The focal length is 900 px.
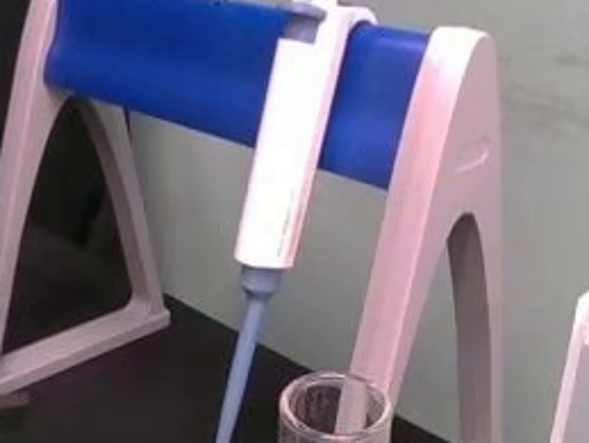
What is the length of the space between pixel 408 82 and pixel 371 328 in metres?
0.107

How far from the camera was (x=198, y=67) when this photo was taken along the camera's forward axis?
46.2 centimetres

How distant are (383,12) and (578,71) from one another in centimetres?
20.6

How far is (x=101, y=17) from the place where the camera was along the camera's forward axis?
0.509 metres

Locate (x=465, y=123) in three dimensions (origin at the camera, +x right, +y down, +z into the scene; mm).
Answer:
(71, -41, 377)

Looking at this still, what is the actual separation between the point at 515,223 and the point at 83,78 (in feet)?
1.559

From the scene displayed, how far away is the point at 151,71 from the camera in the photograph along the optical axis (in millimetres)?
483

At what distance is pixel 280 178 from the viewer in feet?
1.291

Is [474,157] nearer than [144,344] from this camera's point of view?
Yes

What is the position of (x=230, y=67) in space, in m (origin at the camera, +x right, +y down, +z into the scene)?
(-0.032, -0.078, 0.448)

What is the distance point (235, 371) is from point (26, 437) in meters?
0.191

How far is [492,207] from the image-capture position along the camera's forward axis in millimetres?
420

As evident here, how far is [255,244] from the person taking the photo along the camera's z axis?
400 millimetres

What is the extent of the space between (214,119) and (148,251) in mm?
223

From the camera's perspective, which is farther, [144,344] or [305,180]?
[144,344]

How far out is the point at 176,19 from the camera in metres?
0.473

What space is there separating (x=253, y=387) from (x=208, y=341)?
0.066 meters

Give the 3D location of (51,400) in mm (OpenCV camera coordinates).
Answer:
(-159, 117, 583)

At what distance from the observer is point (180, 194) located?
1151mm

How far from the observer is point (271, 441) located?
567mm
